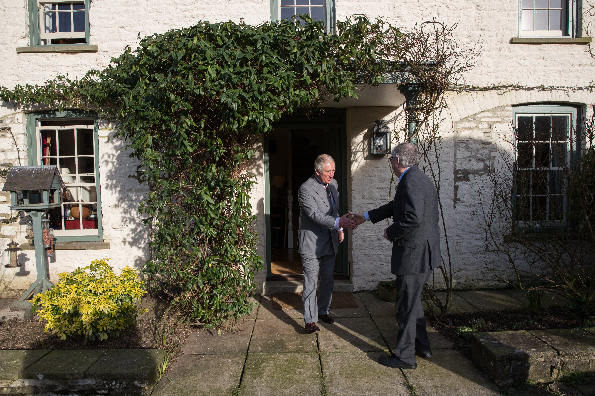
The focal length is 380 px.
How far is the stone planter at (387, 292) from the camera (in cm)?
526.6
